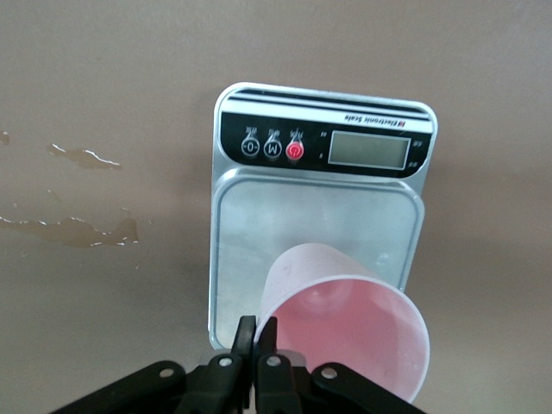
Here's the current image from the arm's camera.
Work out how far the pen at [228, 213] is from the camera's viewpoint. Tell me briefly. There isn't a pen in this view.
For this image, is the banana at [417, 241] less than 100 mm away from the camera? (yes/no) I can't spot any banana.
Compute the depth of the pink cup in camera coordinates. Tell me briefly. I'd say 214 mm.
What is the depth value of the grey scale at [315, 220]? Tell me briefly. Roughly 224 mm from the viewpoint.
